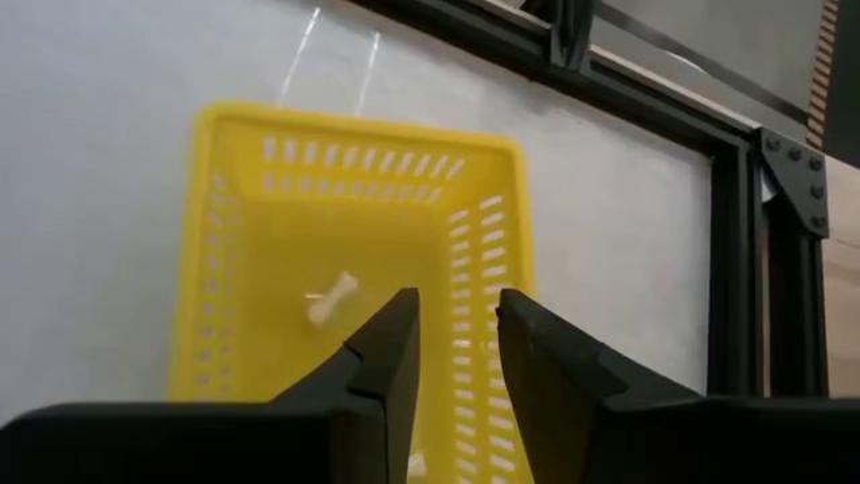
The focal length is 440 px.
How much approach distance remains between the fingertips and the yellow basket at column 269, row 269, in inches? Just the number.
2.7
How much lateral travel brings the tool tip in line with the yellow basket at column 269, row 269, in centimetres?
7.6 left
